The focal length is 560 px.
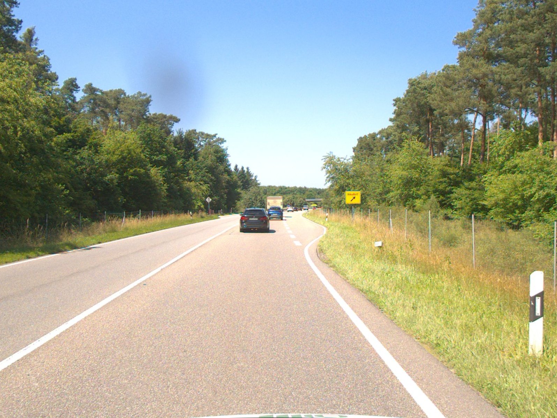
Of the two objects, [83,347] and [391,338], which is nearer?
[83,347]

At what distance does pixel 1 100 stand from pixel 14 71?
238 centimetres

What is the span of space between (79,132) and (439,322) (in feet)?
179

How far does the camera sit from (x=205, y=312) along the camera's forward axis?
8.22 metres

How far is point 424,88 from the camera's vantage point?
76038mm

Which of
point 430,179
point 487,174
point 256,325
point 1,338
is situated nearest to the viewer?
point 1,338

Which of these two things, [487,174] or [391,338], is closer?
[391,338]

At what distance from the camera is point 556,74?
34.3 m

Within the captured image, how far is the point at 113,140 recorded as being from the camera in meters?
62.1

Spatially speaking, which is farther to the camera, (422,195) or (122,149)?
(422,195)

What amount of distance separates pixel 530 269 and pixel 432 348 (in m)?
12.4

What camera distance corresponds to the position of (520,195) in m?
36.7

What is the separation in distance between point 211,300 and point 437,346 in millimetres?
4108

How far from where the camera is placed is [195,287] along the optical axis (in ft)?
35.3

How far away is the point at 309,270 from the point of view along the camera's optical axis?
14080 mm

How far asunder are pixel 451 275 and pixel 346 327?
534 cm

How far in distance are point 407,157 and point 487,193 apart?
108 feet

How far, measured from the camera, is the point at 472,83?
60.1 m

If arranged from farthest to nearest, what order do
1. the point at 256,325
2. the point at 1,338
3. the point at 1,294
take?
the point at 1,294 → the point at 256,325 → the point at 1,338

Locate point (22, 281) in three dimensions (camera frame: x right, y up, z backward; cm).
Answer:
(-517, -139, -1132)

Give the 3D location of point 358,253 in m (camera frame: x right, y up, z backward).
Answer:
(2.62, -1.37, -18.48)

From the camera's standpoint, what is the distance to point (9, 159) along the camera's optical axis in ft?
90.2

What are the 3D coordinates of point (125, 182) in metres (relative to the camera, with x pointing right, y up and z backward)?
(-15.50, 2.58, -56.90)
